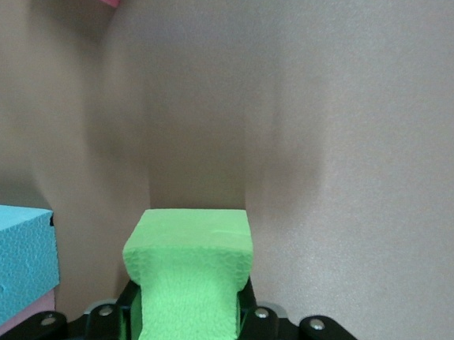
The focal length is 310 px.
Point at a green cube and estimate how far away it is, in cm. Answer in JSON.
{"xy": [189, 288], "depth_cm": 14.3}
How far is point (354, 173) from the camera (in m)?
0.170
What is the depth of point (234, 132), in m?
0.180
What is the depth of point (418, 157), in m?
0.162
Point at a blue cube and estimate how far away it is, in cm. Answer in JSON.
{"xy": [3, 266], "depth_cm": 18.1}
